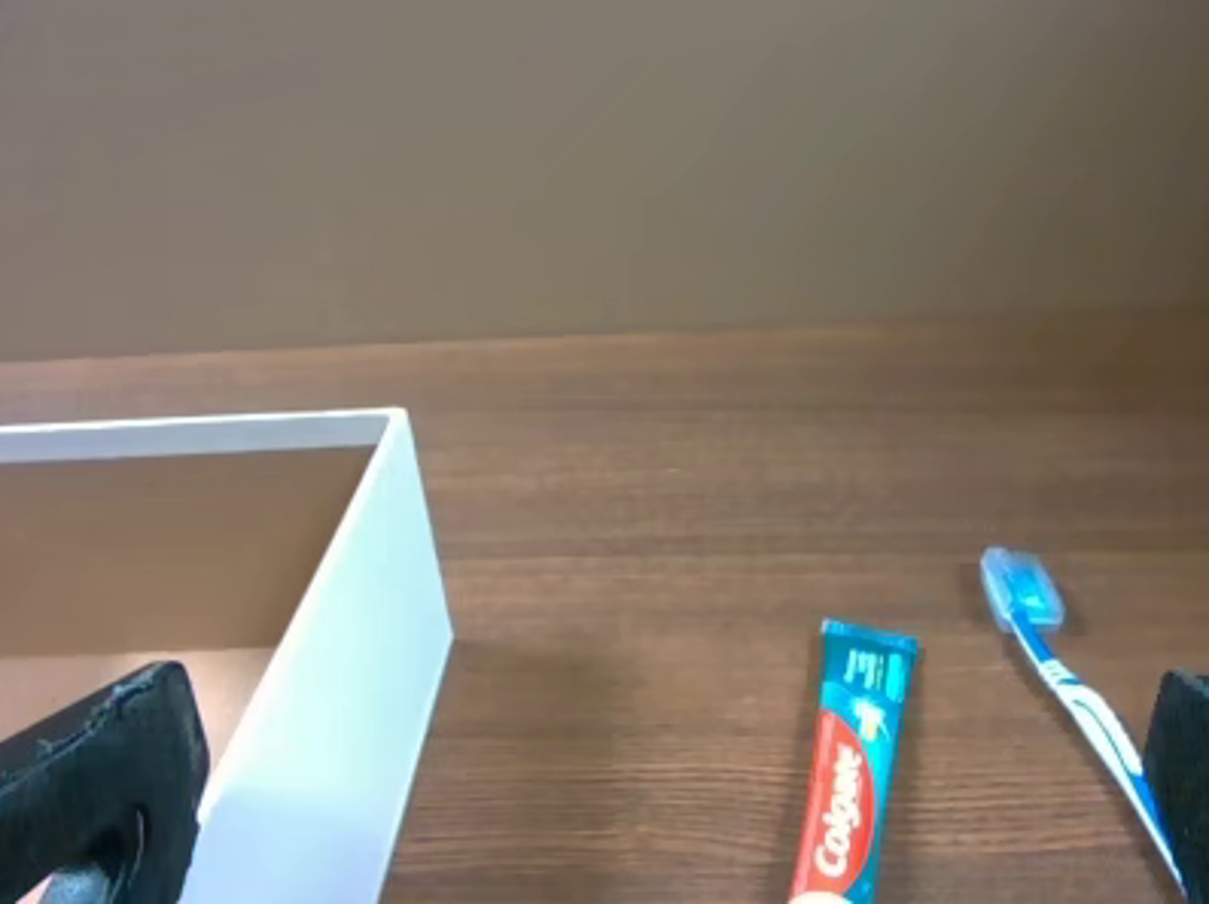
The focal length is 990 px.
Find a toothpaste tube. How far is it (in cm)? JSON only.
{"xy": [869, 655], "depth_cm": 34.8}
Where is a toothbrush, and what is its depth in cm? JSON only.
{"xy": [1018, 585], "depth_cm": 37.7}
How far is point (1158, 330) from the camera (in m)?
0.60
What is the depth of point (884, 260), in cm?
61.7
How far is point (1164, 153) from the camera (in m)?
0.59
